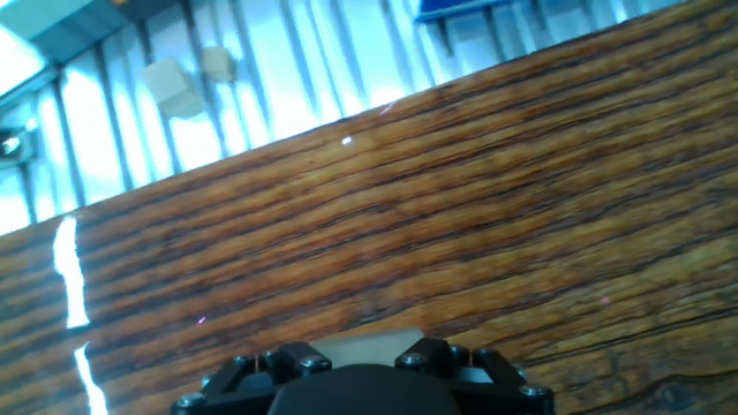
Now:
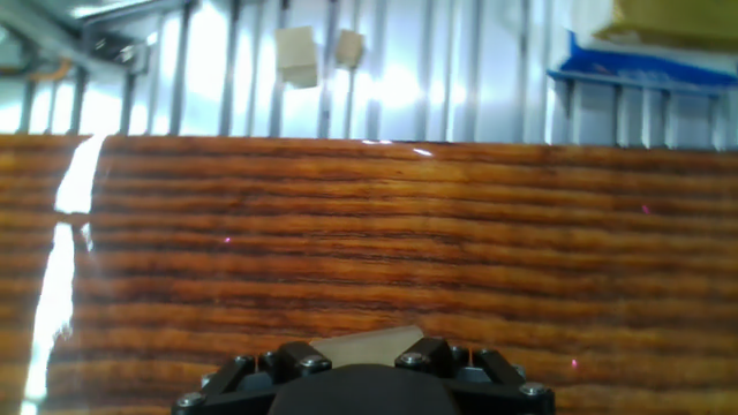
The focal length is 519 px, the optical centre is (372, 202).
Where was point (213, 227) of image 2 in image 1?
[149, 282]
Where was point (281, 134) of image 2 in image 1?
[184, 169]
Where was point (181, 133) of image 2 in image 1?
[88, 203]
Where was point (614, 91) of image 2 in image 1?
[485, 15]
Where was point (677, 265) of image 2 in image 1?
[604, 150]
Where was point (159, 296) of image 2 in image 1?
[121, 369]
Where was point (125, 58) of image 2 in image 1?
[8, 150]
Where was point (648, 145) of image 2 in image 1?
[534, 51]
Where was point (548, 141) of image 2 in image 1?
[439, 82]
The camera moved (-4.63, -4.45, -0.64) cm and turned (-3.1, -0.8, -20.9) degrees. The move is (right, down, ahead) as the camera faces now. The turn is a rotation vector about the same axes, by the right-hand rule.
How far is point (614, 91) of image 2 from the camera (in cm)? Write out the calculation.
Same point in image 1: (485, 15)
Lens distortion: small
With the camera's turn undone = (485, 15) rotated by (3.1, 0.8, 20.9) degrees = (561, 38)
Parallax in x = 561 - 614 = -53 px
Pixels from centre = 561 - 372 = 189 px
Depth = (focal length · move right - pixels from centre · move ahead) / parallax = (519 · (-4.63) - 189 · (-0.64)) / (-53) = (-2402.97 - (-120.96)) / (-53) = -2282.01 / (-53) = 43.1 cm
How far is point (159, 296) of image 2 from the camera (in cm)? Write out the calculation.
Same point in image 1: (121, 369)
Lens distortion: small
With the camera's turn undone = (121, 369) rotated by (3.1, 0.8, 20.9) degrees = (95, 241)
Parallax in x = 95 - 159 = -64 px
Pixels from centre = 95 - 372 = -277 px
Depth = (focal length · move right - pixels from centre · move ahead) / parallax = (519 · (-4.63) - (-277) · (-0.64)) / (-64) = (-2402.97 - 177.28) / (-64) = -2580.25 / (-64) = 40.3 cm
